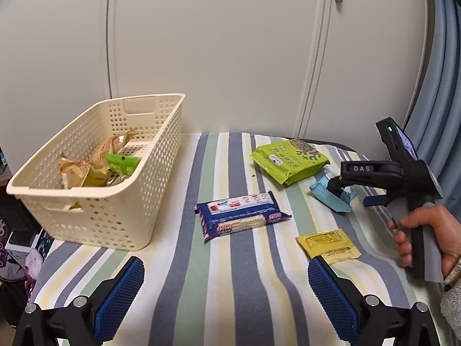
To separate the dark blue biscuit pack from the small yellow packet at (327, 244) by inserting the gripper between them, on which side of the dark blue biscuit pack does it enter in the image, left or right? Right.
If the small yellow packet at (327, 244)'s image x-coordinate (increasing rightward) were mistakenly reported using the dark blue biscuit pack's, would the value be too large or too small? Too small.
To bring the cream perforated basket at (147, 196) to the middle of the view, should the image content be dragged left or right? Right.
